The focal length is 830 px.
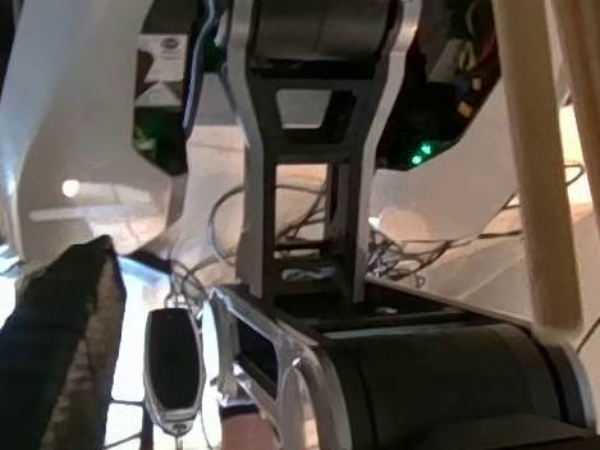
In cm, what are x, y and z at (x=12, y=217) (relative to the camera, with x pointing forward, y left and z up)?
(82.1, 27.5, 0.5)

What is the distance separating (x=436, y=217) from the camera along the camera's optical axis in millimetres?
961

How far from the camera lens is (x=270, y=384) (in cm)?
64.3

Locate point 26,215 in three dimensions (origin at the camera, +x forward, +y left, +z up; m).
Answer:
(0.820, 0.261, 0.007)

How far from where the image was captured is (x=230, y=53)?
722mm

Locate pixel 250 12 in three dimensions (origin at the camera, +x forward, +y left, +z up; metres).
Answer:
(0.695, 0.039, 0.170)

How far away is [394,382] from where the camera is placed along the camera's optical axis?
18.90 inches

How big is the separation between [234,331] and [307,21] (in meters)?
0.278

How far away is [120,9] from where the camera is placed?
61.2cm

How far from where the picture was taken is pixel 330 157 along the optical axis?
0.775 metres

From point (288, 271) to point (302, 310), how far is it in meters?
0.074

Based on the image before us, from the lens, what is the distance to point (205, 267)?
4.790 ft

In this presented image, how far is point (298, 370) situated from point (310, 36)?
0.328 meters

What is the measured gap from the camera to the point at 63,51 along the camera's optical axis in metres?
0.646

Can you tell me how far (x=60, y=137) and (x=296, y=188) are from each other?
0.233 metres

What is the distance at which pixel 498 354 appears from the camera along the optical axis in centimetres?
51.2

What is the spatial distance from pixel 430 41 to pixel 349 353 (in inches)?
15.06

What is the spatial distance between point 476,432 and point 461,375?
0.052 m
